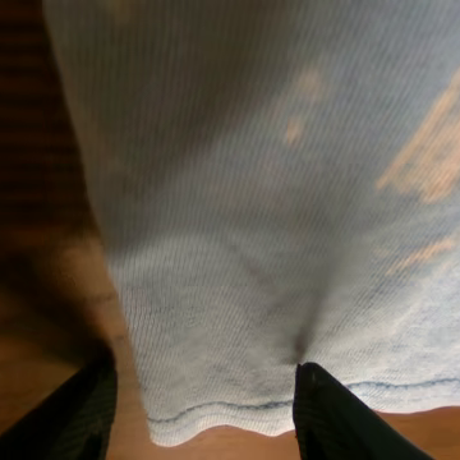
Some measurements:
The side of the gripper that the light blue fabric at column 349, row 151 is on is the right.
